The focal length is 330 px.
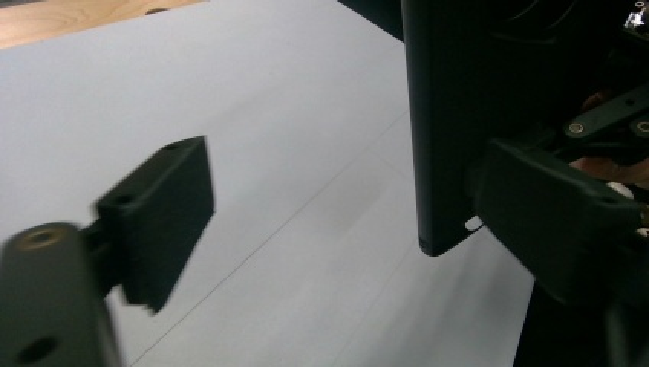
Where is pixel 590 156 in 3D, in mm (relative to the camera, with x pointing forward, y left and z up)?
(140, -113, 12)

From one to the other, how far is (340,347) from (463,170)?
0.505 feet

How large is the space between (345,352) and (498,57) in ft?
0.65

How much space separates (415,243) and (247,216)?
0.484 feet

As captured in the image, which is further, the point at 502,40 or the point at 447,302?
the point at 447,302

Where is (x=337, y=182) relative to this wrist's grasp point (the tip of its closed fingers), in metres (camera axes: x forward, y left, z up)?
(0.203, -0.007, -0.004)

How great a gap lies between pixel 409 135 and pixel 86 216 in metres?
0.31

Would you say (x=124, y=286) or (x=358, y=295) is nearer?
(x=124, y=286)

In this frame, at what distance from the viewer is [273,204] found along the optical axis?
0.28 metres

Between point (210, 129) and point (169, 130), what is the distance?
0.116 feet

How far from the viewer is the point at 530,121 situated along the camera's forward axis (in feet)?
0.44

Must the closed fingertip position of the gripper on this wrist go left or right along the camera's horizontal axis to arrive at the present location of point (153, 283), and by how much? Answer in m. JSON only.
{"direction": "left", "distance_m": 0.044}

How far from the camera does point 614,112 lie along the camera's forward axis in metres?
0.13

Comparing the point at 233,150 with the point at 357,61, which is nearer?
the point at 233,150

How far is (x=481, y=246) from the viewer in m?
0.31

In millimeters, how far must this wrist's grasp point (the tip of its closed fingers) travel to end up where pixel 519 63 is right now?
81

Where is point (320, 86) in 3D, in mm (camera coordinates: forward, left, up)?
(392, 5, 115)

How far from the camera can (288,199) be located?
0.935ft

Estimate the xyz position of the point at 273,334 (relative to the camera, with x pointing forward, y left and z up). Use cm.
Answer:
(21.8, 3.4, -9.9)

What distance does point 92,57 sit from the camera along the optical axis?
0.32 m

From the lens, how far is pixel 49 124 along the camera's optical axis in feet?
0.88

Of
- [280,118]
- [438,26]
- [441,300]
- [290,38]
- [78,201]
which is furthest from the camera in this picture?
[290,38]

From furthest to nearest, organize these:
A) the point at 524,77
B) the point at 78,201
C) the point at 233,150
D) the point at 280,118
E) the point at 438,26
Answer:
the point at 280,118
the point at 233,150
the point at 78,201
the point at 524,77
the point at 438,26

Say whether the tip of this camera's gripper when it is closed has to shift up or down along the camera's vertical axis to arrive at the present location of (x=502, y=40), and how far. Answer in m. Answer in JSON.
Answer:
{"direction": "up", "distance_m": 0.042}

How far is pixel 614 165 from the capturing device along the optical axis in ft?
0.47

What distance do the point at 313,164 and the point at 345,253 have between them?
3.63 inches

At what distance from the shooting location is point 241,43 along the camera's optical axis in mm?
402
